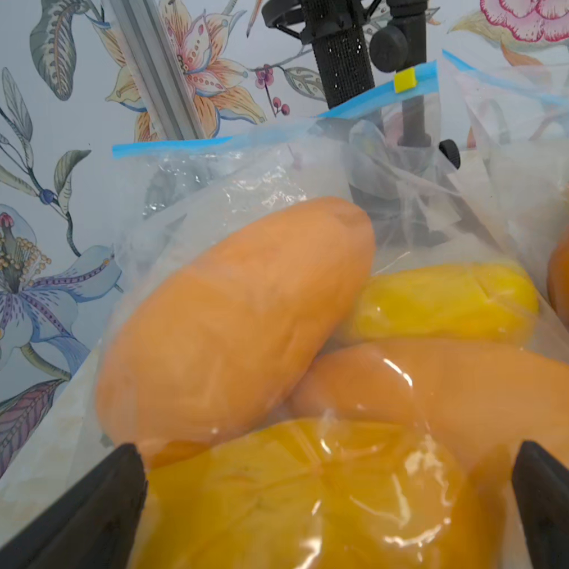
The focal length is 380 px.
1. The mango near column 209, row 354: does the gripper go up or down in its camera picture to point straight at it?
up
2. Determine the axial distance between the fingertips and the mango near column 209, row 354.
2.4 cm
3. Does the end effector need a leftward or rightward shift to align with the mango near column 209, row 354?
left
